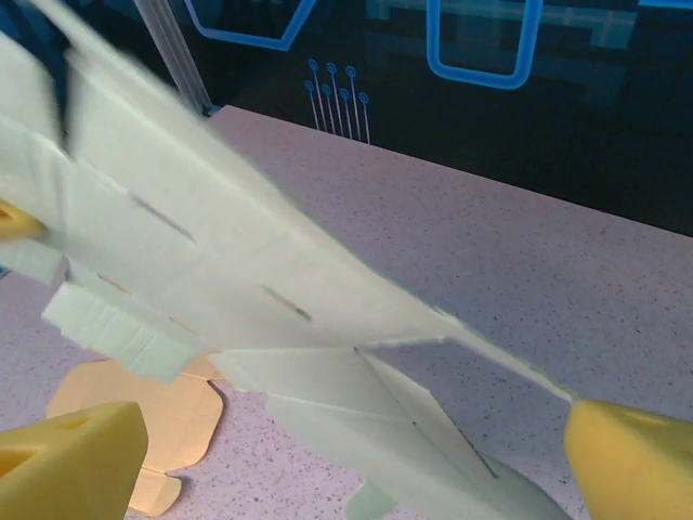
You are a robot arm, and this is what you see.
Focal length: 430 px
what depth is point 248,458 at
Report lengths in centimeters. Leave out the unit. 42.9
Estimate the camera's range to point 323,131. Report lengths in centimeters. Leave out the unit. 76.7
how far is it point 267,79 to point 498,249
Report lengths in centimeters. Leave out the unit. 51.0
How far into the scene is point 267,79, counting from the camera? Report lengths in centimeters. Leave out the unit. 76.0
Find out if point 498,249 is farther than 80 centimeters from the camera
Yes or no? No
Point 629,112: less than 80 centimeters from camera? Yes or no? Yes
